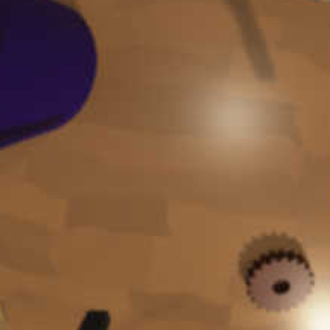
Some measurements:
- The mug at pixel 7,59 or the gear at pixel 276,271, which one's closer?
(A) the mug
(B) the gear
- A
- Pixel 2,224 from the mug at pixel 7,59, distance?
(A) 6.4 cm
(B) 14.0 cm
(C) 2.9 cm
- B
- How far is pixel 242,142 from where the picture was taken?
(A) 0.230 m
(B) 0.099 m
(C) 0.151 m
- C
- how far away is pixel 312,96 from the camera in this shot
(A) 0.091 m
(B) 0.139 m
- B
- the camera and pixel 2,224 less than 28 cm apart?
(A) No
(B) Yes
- B
